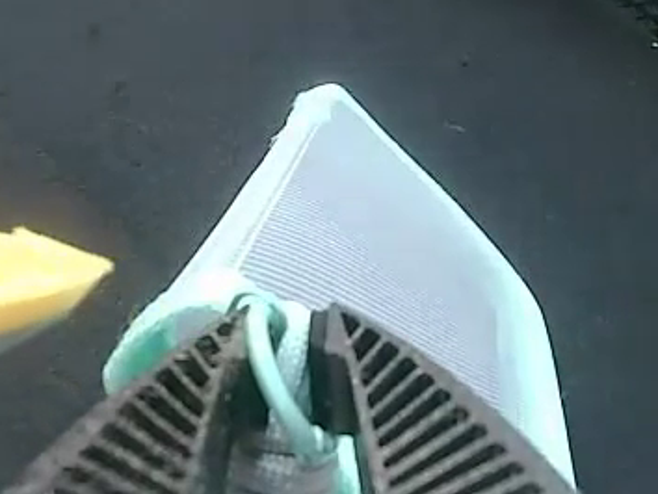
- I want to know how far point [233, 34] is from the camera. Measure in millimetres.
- 396 millimetres
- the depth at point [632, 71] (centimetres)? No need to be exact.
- 45 centimetres
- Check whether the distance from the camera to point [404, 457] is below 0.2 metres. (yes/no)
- yes
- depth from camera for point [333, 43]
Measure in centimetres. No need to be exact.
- 41 centimetres
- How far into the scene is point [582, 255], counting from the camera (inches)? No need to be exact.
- 15 inches
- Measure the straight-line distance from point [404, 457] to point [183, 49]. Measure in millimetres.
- 320 millimetres
